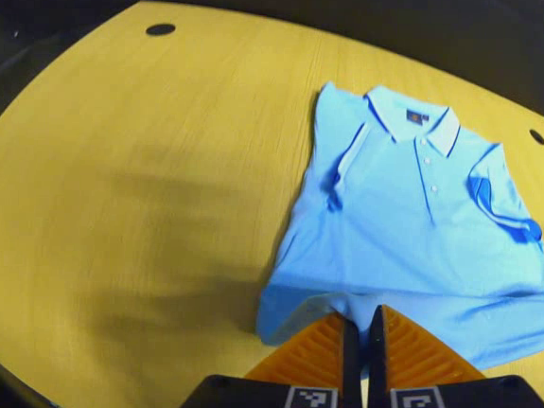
nearer the camera? the collar seen at (x=414, y=120) or the light blue polo shirt seen at (x=414, y=215)
The light blue polo shirt.
At what distance from the camera does the sleeve seen at (x=504, y=205) appear?
About 0.34 m.
What's the camera's distance to the spot at pixel (x=429, y=221)?
About 0.32 m.
Distance of the light blue polo shirt seen at (x=414, y=215) relative to the sleeve seen at (x=504, y=205)?
About 0.17 m.
